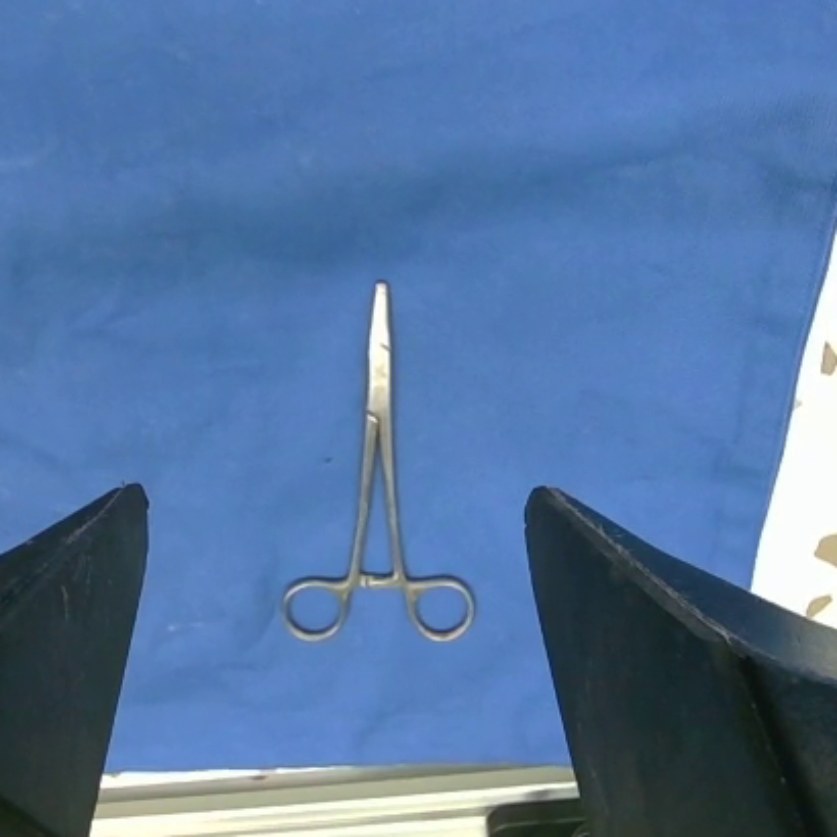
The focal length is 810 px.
(1) Determine the axial distance between the fingertips and the blue cloth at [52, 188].
Solution: 0.107 m
(2) Say whether the thin silver instrument is less than 0.18 m from the pincer tips. (yes/no)
Solution: yes
(3) Would the gripper have to move left or right to meet the blue cloth?
Solution: left
